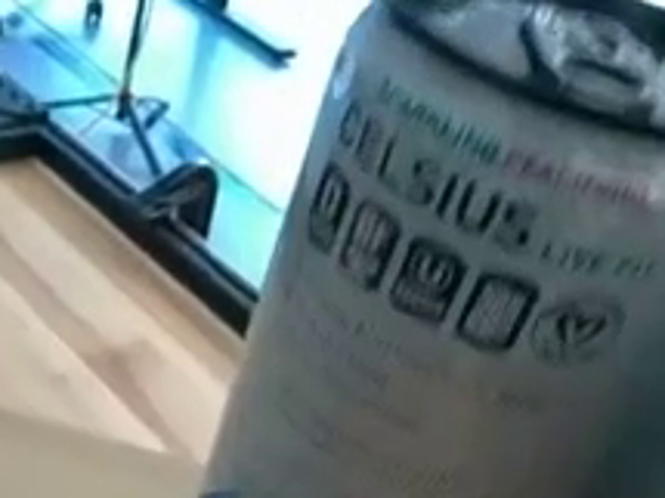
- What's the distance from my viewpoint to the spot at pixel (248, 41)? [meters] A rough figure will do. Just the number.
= 3.30
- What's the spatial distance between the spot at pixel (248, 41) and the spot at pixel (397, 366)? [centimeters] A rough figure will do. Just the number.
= 324
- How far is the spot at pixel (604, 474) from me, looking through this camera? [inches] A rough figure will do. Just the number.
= 7
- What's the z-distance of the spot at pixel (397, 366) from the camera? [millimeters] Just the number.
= 143
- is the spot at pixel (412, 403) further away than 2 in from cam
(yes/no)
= yes
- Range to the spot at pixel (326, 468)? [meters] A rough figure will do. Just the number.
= 0.16
